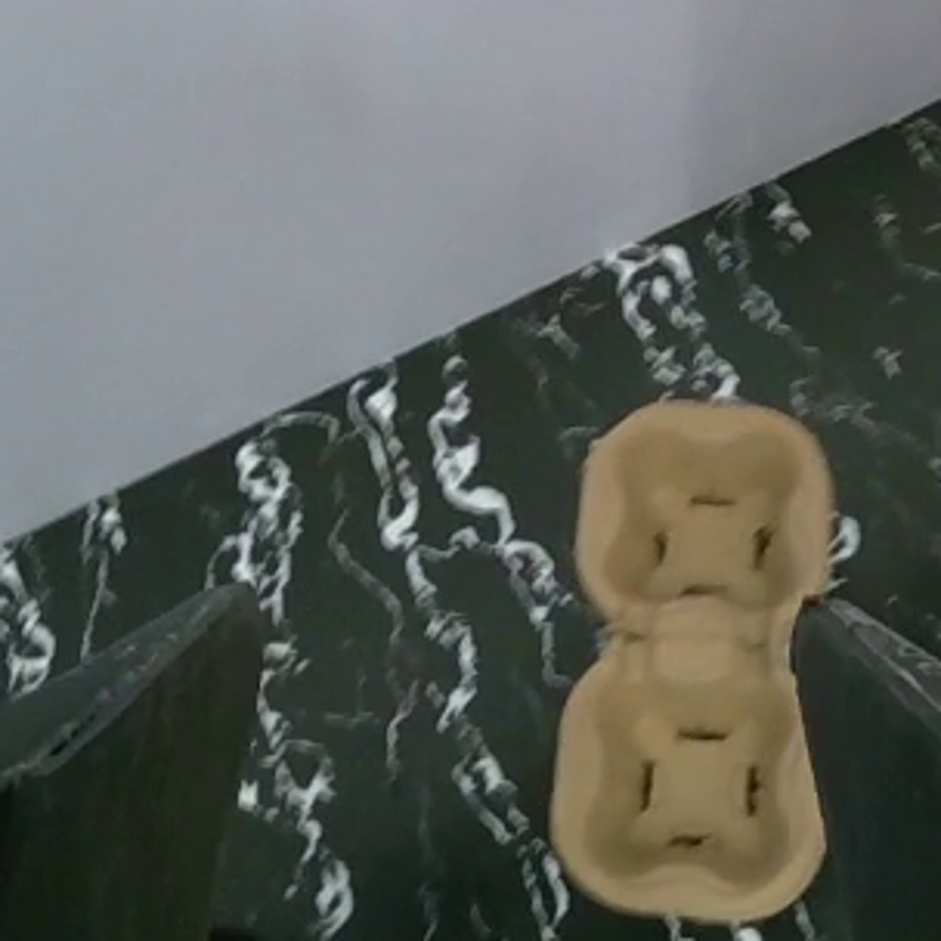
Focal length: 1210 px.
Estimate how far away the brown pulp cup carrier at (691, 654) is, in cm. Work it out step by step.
True size ≈ 21.8 cm
Endpoints: (684, 920), (699, 400)
Size in pixels = √((699 - 684)² + (920 - 400)²) = 520 px
Depth = focal length · true size / size in pixels = 1210 · 21.8 / 520 = 50.7 cm
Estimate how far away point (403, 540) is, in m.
0.63
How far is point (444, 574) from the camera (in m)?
0.61
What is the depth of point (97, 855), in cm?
9.5
